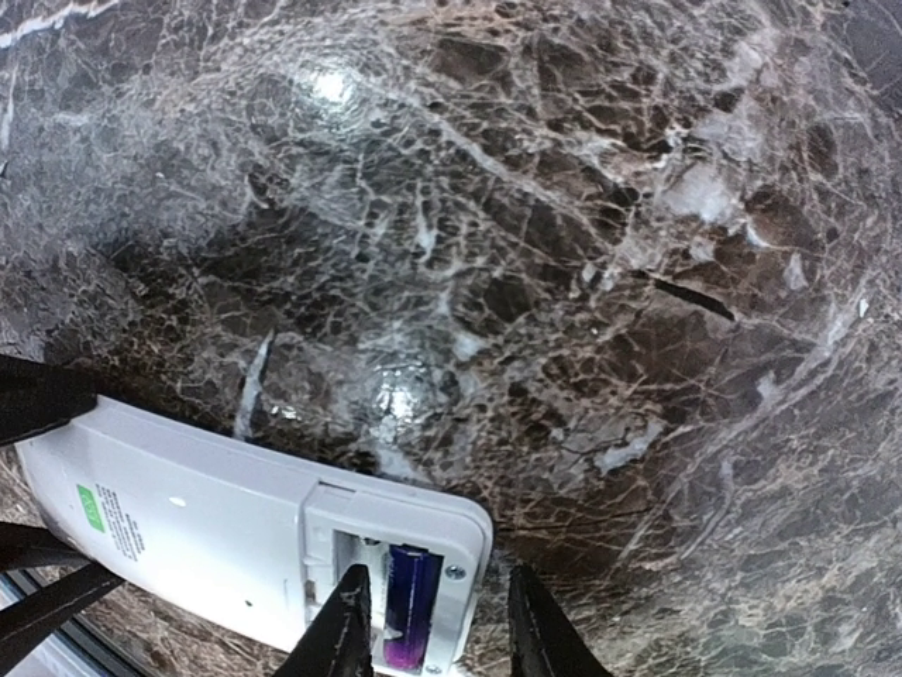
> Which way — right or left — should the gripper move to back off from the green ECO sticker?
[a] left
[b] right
b
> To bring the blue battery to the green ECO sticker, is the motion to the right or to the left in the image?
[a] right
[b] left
b
